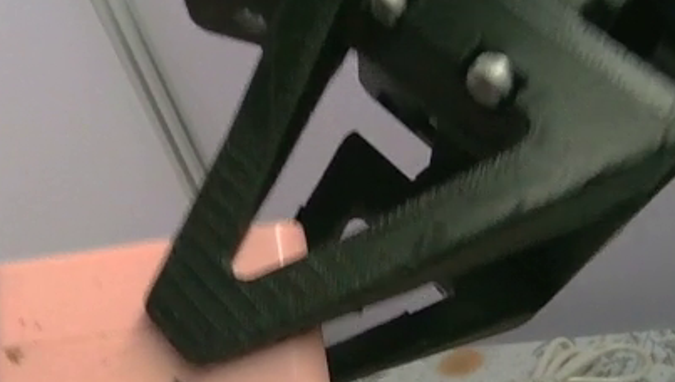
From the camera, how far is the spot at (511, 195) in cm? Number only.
10.8
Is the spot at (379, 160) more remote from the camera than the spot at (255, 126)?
Yes
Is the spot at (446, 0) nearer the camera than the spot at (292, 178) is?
Yes
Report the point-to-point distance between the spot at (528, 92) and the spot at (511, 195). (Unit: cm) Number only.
1.5
